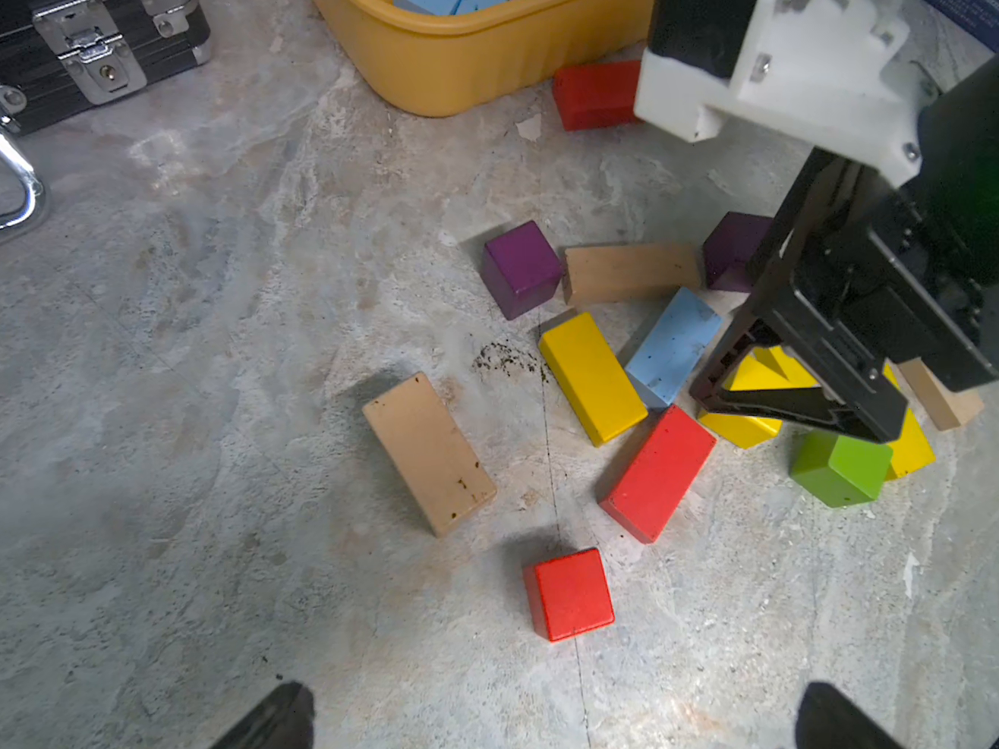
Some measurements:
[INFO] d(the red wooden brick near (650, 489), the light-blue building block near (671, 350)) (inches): 2.7
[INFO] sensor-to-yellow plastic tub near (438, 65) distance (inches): 10.0
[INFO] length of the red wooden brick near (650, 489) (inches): 2.4
